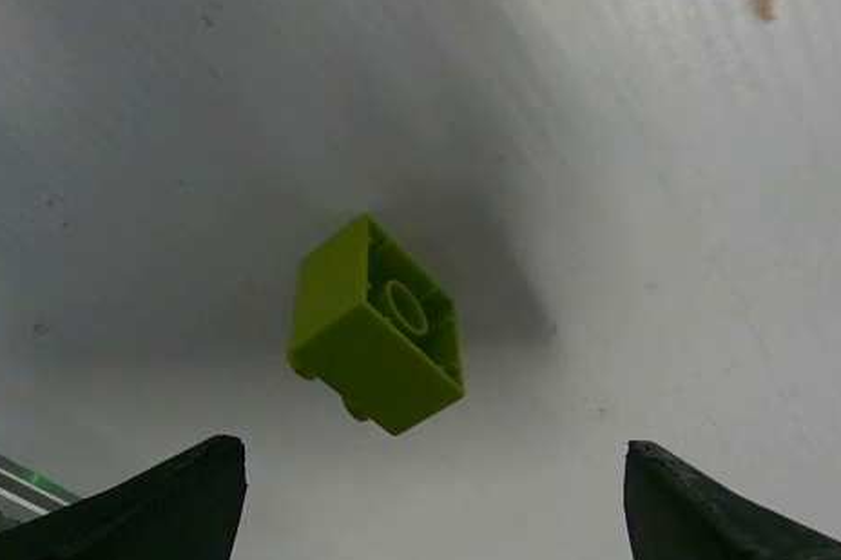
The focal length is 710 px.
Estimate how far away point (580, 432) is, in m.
0.20
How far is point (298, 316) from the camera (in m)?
0.14
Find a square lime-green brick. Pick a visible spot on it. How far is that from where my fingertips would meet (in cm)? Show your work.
Where the fingertips would meet: at (430, 455), depth: about 14.9 cm
Square lime-green brick: at (374, 323), depth: about 13.1 cm
Ahead = object depth - fingertip depth = 13.1 - 14.9 = -1.8 cm
Right of the fingertips: about -1.0 cm
Down from the fingertips: about -2.6 cm
Straight-line distance = sqrt(ahead^2 + right^2 + down^2) = sqrt((-1.8)^2 + (-1.0)^2 + (-2.6)^2) = 3.3 cm
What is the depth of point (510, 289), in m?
0.17
